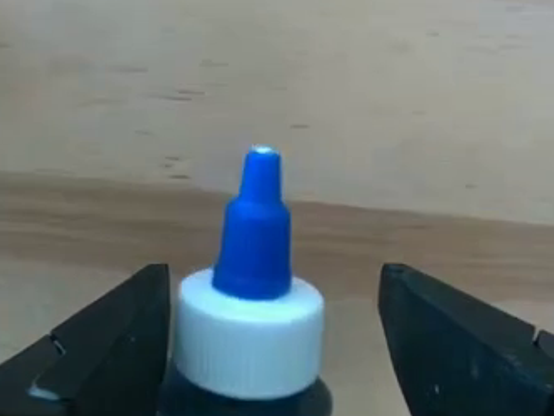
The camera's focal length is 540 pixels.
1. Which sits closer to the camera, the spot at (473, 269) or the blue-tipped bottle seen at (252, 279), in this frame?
blue-tipped bottle seen at (252, 279)
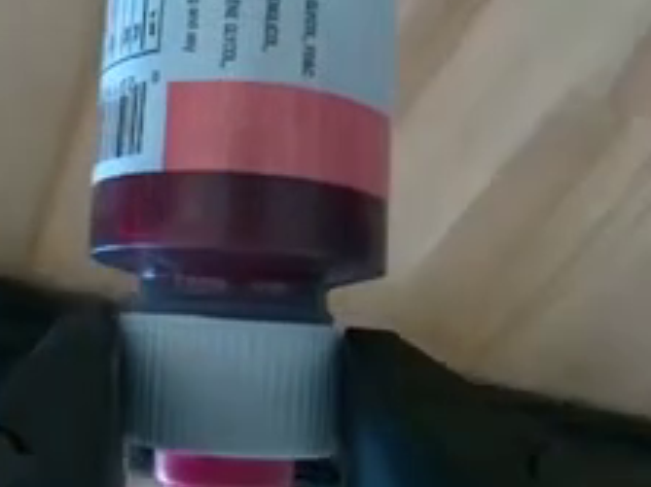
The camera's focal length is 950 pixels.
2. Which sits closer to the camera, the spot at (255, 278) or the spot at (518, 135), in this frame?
spot at (255, 278)
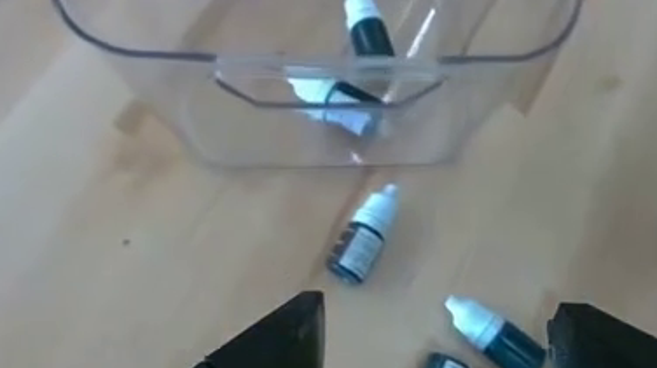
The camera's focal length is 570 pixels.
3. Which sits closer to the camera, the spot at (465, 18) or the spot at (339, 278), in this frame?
spot at (339, 278)
